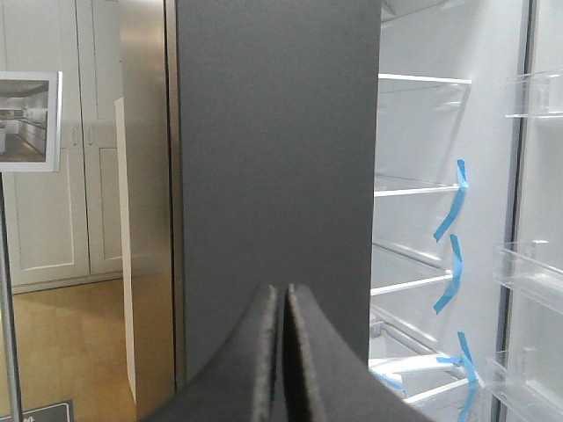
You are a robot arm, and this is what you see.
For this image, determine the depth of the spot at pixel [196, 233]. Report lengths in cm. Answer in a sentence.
Along the camera's viewing axis, the spot at pixel [196, 233] is 69.5 centimeters out.
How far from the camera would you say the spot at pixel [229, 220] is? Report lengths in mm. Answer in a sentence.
The camera is separated from the spot at pixel [229, 220] by 712 millimeters.
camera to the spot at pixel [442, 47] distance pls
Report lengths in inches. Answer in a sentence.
The estimated depth of the spot at pixel [442, 47] from the camera is 43.8 inches.
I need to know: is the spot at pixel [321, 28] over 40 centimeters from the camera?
yes
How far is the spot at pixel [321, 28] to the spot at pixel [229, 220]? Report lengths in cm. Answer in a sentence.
A straight line from the spot at pixel [321, 28] to the spot at pixel [229, 220] would be 35.2 centimeters long.
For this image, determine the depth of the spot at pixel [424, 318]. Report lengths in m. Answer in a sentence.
Looking through the camera, the spot at pixel [424, 318] is about 1.187 meters away.
